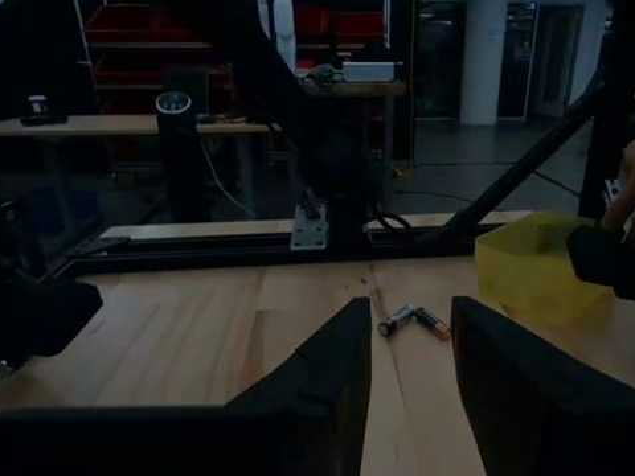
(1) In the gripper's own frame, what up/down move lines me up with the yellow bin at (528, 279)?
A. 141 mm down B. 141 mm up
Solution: A. 141 mm down
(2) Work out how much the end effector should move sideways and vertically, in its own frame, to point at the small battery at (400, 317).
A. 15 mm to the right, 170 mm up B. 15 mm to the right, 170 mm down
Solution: B. 15 mm to the right, 170 mm down
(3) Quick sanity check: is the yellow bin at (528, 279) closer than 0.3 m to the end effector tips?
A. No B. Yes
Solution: A. No
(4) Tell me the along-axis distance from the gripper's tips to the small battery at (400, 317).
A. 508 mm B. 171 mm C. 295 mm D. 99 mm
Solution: C. 295 mm
